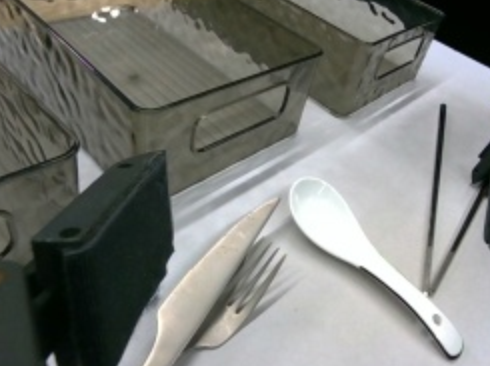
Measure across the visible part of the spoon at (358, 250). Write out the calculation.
Physical size ≈ 13.5 cm
Edges: (293, 185), (461, 353)
Size in the image = √((461 - 293)² + (353 - 185)²) = 238 px
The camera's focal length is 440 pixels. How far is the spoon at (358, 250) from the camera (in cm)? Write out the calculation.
Distance from the camera = focal length · physical size / size in the image = 440 · 13.5 / 238 = 25.0 cm
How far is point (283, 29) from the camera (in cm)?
33.6
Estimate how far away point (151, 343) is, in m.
0.208
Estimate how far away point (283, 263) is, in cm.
25.1
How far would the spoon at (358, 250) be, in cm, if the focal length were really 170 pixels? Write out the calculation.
Distance from the camera = focal length · physical size / size in the image = 170 · 13.5 / 238 = 9.6 cm
